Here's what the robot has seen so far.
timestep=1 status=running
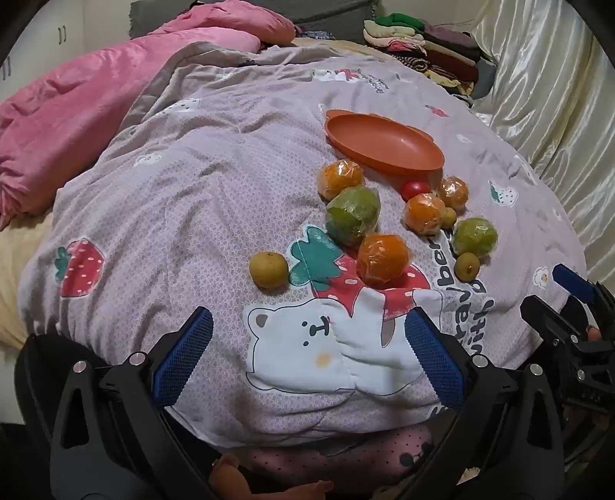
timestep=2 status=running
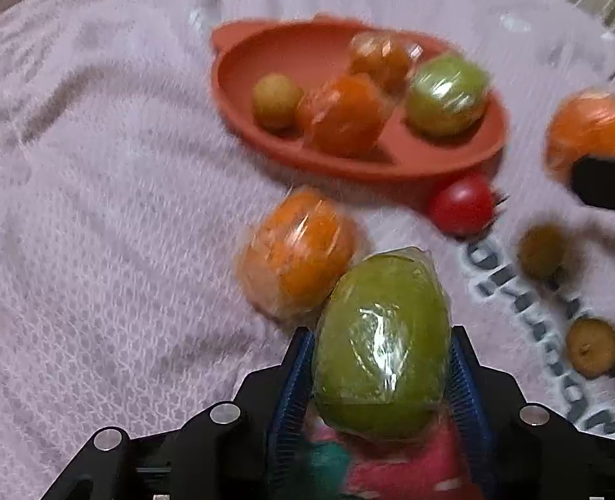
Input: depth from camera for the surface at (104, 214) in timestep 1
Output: 15.9 cm
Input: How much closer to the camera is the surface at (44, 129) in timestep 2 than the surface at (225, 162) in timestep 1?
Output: 3.8 cm
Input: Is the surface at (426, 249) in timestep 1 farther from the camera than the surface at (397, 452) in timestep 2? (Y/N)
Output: Y
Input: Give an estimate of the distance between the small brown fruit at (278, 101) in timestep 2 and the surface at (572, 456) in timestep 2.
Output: 16.9 cm
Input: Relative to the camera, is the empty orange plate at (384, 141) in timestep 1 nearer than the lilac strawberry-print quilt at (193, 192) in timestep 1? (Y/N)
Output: N
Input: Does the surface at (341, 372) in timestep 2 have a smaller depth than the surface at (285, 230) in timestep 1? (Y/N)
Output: Y
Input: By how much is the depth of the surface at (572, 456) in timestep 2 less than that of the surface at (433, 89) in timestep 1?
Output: 53.5 cm
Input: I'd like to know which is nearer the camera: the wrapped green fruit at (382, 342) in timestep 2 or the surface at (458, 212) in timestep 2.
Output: the wrapped green fruit at (382, 342) in timestep 2
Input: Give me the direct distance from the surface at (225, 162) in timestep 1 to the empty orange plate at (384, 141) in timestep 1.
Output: 21.6 cm
